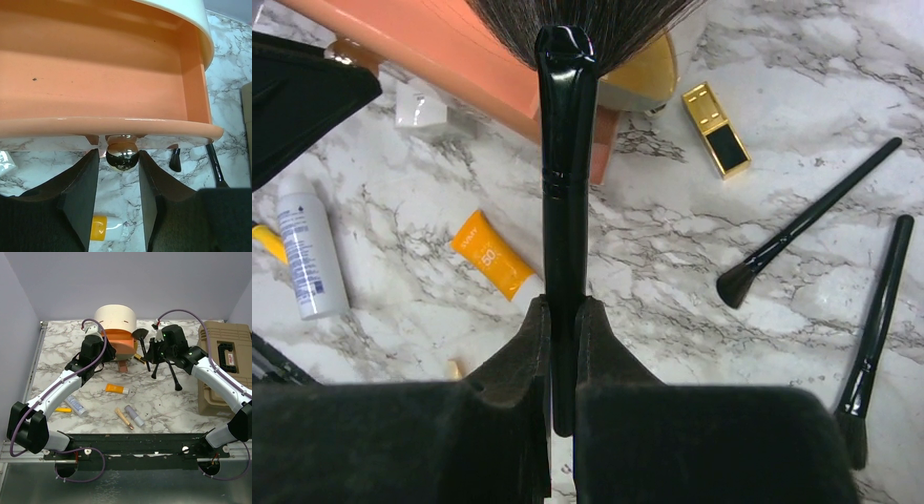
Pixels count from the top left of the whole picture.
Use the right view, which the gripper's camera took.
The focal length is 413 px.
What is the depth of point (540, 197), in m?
0.39
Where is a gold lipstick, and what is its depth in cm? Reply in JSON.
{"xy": [716, 126], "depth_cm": 32.4}
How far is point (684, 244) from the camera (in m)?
0.35
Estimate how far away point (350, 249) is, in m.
0.45
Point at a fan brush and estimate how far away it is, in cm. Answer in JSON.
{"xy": [567, 126], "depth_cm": 10.9}
